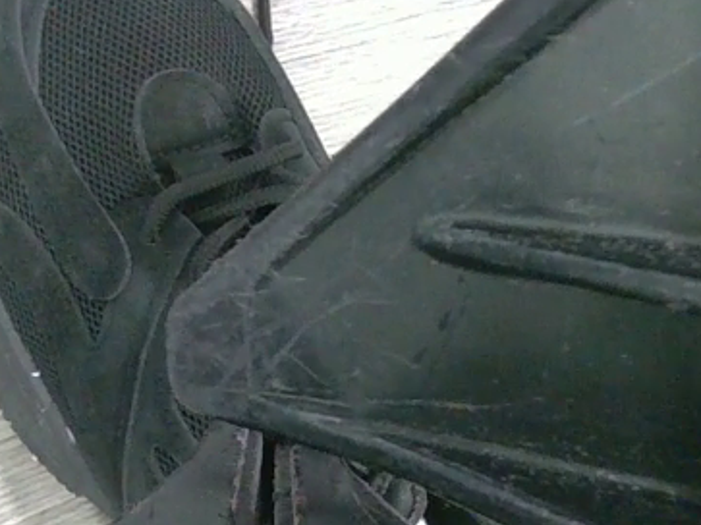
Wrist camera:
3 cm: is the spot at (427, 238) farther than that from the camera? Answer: yes
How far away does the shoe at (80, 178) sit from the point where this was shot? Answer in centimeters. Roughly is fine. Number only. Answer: 19
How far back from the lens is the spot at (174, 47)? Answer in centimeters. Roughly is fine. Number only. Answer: 20
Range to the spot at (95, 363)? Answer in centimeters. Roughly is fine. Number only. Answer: 19
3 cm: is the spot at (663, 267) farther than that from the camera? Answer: yes
